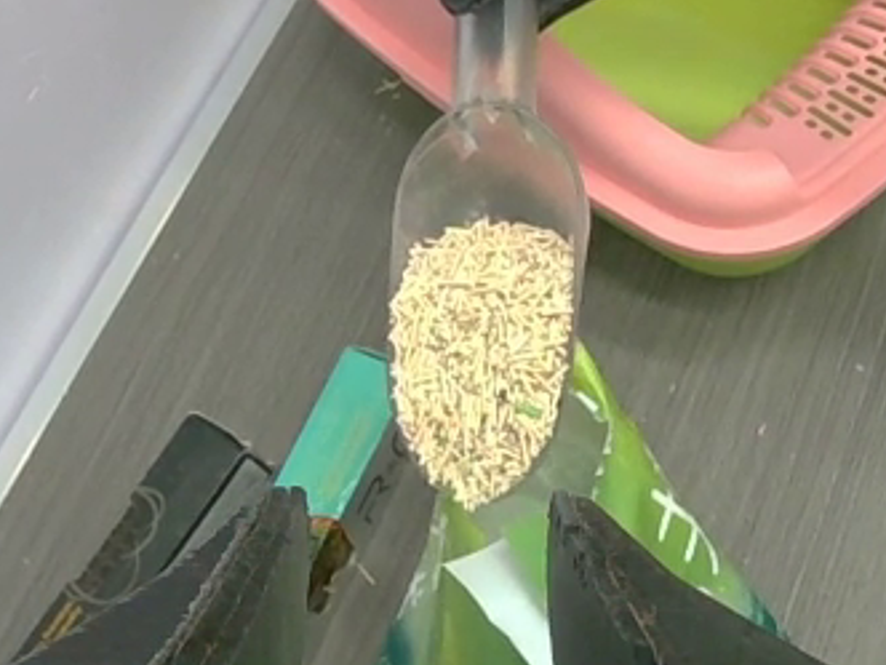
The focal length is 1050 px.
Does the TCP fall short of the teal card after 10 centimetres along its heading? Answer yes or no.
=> Yes.
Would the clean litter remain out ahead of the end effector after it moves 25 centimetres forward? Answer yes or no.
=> No.
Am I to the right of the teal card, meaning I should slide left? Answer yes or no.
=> Yes.
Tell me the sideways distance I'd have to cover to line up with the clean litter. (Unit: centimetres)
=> Best guess: 1.4 centimetres right.
